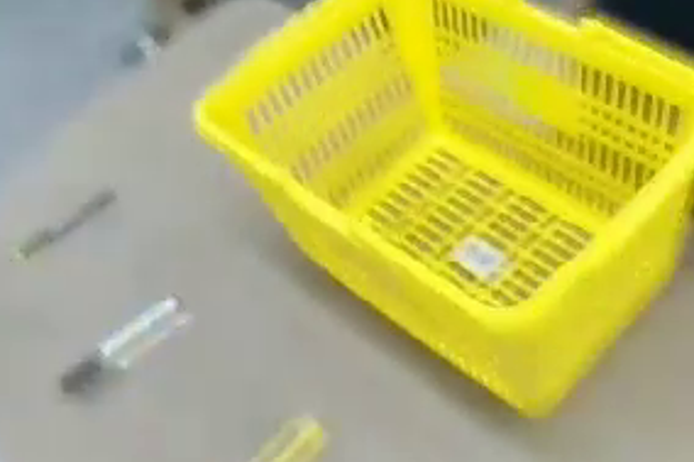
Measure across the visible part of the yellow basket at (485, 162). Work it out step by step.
Real size ≈ 37.3 cm
Opposite edges: (302, 13), (669, 278)
Apparent size = √((669 - 302)² + (278 - 13)²) = 453 px
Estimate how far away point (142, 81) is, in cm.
104.0
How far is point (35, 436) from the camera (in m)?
0.755
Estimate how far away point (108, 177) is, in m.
0.947
